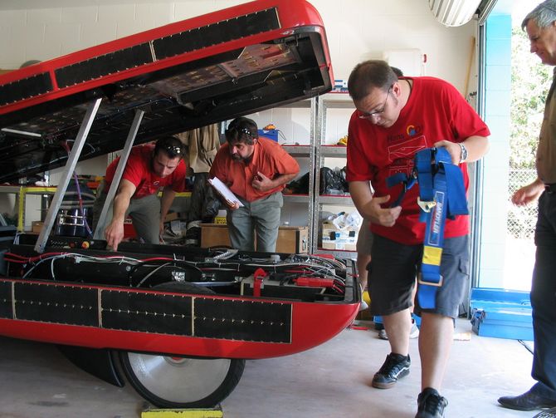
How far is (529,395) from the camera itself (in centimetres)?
225

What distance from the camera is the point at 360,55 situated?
17.2 ft

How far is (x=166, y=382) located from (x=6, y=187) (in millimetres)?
4172

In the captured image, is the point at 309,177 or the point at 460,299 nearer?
the point at 460,299

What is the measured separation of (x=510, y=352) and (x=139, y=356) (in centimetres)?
257

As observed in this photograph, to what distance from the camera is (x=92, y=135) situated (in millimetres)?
2885

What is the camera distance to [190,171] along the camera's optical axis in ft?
16.8

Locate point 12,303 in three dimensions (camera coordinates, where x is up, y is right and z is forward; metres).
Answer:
(-0.41, -1.15, 1.99)

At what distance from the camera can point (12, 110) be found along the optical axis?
75.0 inches

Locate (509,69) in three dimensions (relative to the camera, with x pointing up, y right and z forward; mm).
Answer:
(1278, 2118, 4199)

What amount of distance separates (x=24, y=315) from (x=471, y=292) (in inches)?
135

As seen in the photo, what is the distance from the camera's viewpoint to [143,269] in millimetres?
2252

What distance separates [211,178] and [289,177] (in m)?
0.61

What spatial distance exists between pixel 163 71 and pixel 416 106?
1.11m

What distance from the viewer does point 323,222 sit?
4707mm

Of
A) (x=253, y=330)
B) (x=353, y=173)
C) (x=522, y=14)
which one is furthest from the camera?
(x=522, y=14)

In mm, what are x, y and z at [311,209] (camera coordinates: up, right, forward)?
(-8, 334, 4555)

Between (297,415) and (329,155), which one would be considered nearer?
(297,415)

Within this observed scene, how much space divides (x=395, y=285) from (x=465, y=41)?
12.8ft

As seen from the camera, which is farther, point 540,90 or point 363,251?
point 540,90

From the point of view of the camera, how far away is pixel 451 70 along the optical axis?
5066mm

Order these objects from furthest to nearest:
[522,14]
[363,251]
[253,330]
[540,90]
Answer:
[540,90]
[522,14]
[363,251]
[253,330]

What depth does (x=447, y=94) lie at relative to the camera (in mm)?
2029
